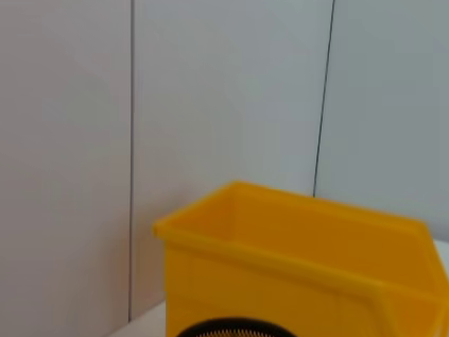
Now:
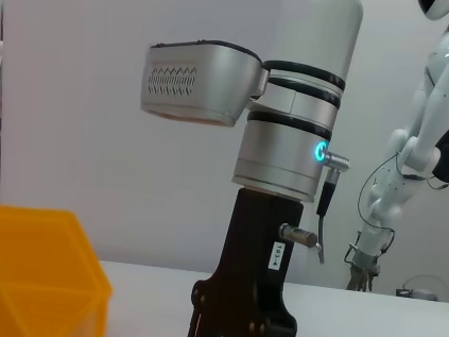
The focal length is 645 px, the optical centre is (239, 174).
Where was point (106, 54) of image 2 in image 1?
[434, 33]
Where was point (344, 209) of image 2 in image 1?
out of view
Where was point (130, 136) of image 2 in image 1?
out of view
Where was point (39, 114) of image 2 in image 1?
[361, 89]
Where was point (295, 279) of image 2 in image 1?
out of view
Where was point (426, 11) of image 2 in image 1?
out of view
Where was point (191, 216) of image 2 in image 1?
out of view
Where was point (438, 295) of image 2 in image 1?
out of view
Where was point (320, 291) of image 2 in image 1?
out of view
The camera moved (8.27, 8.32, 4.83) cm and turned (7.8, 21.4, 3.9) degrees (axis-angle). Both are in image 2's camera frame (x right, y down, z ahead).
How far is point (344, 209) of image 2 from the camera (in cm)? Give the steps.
Match in image 1: out of view, so can't triangulate
Depth by eye ≈ 282.8 cm
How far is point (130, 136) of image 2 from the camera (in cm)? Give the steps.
Match in image 1: out of view, so can't triangulate
Depth by eye ≈ 81.3 cm
